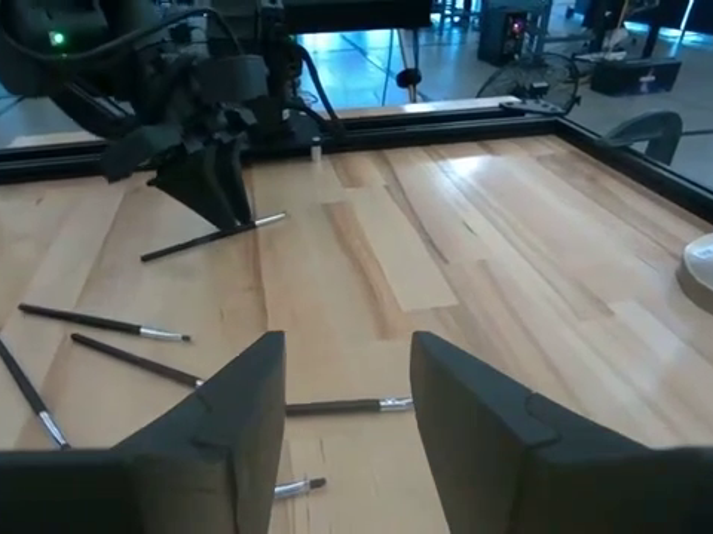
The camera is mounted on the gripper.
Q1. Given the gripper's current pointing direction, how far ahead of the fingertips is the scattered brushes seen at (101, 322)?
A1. 0.200m

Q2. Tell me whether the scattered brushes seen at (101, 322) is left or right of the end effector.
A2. Left

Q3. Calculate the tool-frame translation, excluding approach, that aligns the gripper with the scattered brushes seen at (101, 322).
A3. Left by 0.152m, down by 0.094m

